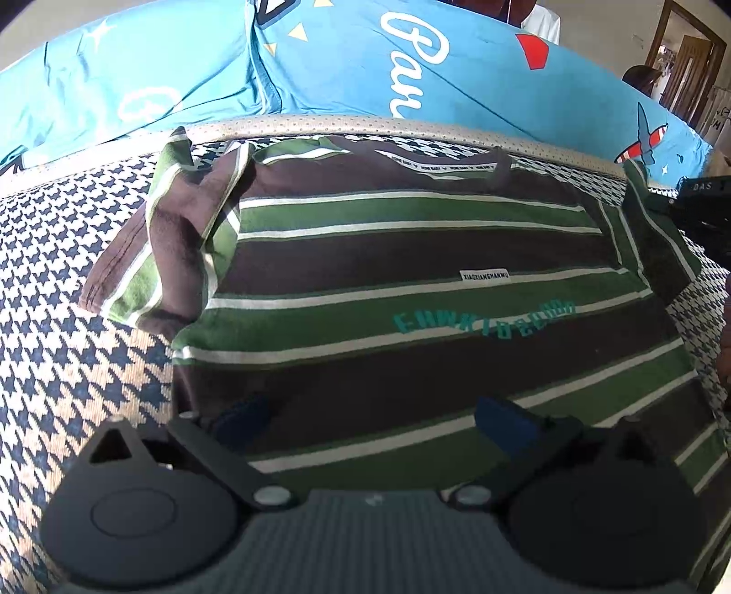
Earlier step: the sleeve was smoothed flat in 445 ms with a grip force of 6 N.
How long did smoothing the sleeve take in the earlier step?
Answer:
Smoothing the sleeve took 445 ms.
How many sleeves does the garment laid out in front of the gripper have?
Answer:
Two sleeves
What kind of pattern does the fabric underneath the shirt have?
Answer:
It has a dark and white houndstooth-like pattern.
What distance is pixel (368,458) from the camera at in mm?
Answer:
Approx. 135 millimeters.
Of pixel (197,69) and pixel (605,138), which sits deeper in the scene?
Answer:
Pixel (605,138).
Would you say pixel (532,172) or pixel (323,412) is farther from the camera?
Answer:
Pixel (532,172).
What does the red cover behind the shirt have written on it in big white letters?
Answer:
The cover is blue, not red; the letters seem to read "Pan".
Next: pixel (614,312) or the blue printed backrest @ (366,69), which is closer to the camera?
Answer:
Pixel (614,312).
